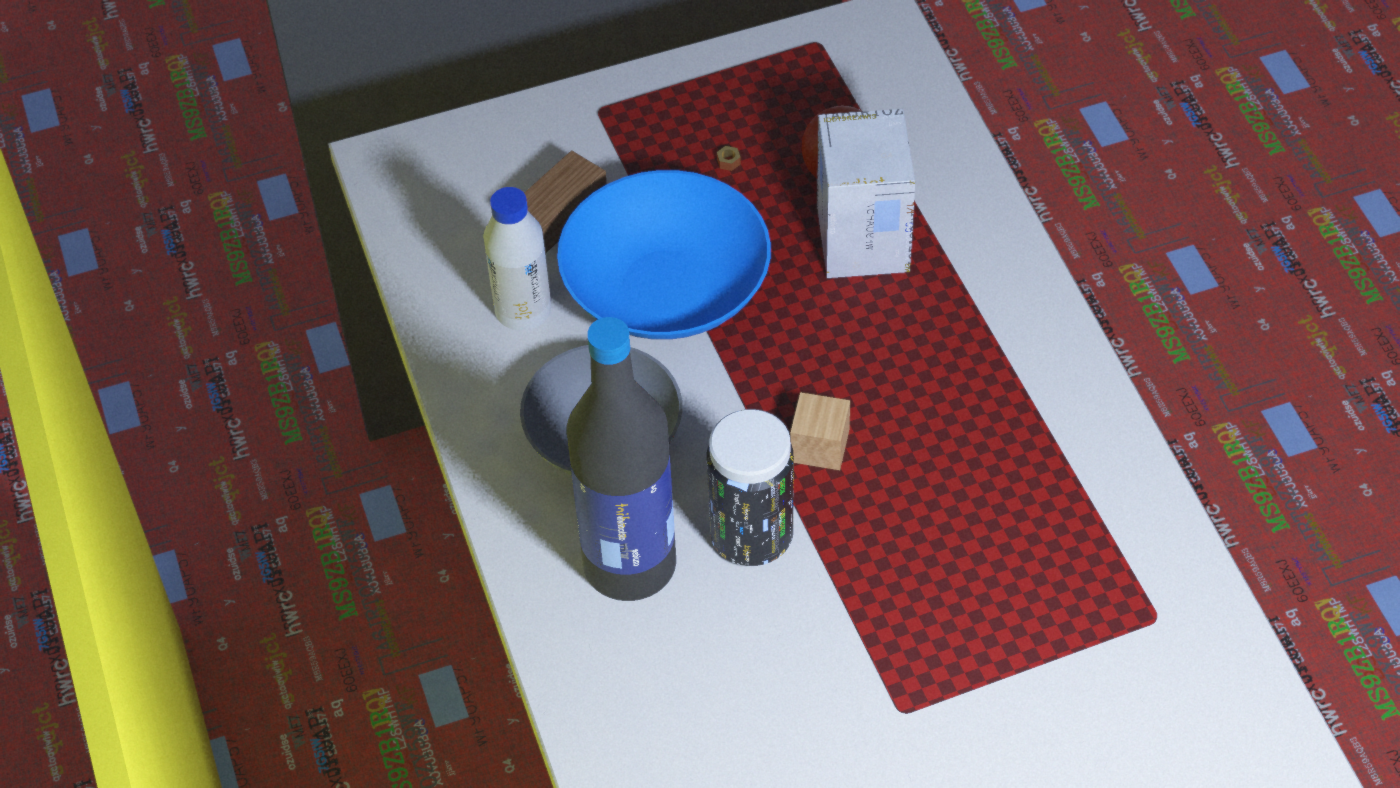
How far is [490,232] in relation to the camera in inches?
83.16

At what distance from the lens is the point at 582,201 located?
2.248 meters

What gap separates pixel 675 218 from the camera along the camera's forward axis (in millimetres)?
2240

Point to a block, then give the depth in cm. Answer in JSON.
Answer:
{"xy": [562, 194], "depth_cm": 223.7}

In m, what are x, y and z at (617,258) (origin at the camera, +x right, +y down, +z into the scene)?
(-0.073, -0.119, 2.227)

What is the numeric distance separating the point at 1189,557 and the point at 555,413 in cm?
53.5

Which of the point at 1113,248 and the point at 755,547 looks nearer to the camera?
the point at 755,547

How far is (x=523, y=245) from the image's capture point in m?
2.110

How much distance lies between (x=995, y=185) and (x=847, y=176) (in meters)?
0.208

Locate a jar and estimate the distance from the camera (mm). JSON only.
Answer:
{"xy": [750, 487], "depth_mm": 1950}

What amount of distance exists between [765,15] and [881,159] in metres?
0.585

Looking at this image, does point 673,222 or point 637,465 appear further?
point 673,222

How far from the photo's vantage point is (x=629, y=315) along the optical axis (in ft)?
7.186

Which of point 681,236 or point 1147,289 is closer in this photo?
point 681,236

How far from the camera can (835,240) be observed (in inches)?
85.59

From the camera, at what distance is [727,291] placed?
2198 millimetres

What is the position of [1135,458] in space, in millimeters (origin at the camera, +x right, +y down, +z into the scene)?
(360, 53, 2095)

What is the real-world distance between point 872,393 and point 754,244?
0.173m

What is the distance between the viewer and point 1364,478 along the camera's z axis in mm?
2943
